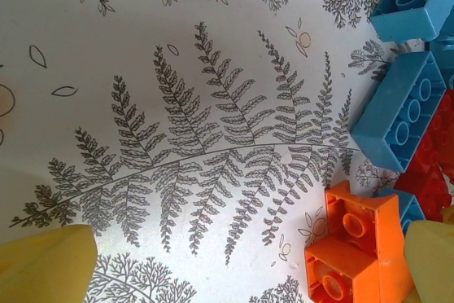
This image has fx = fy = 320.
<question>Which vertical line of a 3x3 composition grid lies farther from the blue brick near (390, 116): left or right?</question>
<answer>left</answer>
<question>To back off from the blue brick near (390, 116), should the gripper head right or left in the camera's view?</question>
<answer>left</answer>
